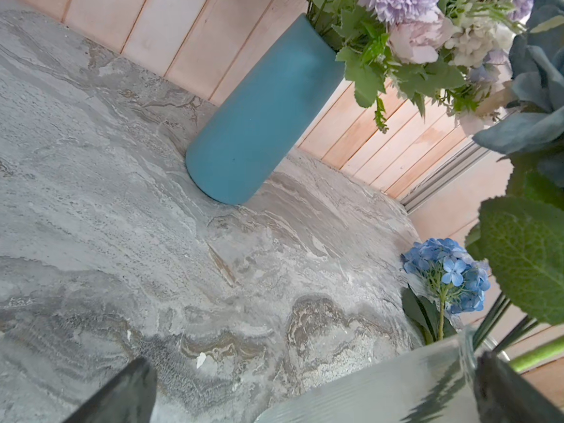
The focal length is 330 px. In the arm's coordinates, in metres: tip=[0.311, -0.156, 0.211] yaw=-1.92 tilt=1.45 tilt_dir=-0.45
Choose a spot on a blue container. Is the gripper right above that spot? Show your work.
Blue container: pixel (239, 148)
Where the gripper would land: below the image
Offset right in the image ≈ -0.007 m
Offset up in the image ≈ 0.271 m
Image right, in the arm's axes = (cos(yaw), sin(yaw)) = (cos(-1.92), sin(-1.92)) = (-0.342, -0.940)
Image up, in the arm's axes = (-sin(yaw), cos(yaw)) = (0.940, -0.342)
Move = offset right · image right + offset up · image up = -0.007 · (-0.342, -0.940) + 0.271 · (0.940, -0.342) = (0.257, -0.086) m
Target = tip + move = (0.311, -0.156) + (0.257, -0.086) = (0.568, -0.242) m
Length of the move = √(0.257² + (-0.086)²) = 0.271 m
Lined up (within 0.02 m)? 0.271 ≥ 0.02, so no
